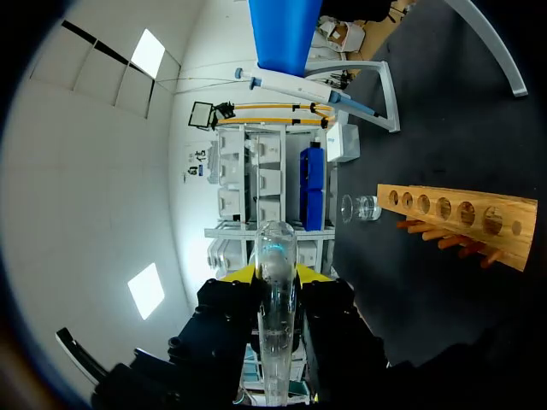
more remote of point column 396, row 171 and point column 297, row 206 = Point column 297, row 206
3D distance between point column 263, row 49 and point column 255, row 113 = 2.22 meters
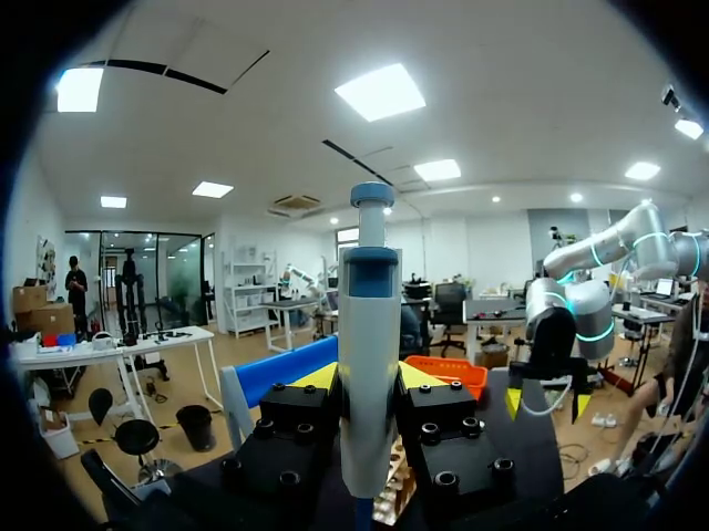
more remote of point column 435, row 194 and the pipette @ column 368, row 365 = Point column 435, row 194
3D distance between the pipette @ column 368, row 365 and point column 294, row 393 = 0.03 meters
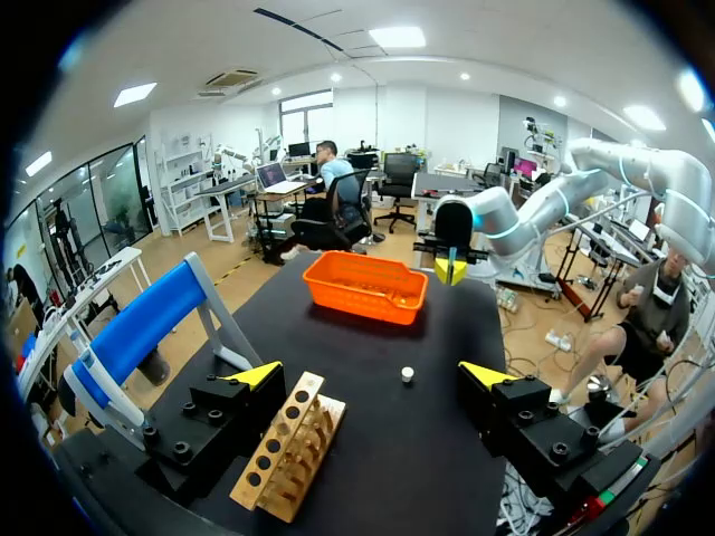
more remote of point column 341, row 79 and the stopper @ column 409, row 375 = Point column 341, row 79
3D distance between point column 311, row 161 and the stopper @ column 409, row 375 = 5.42 meters
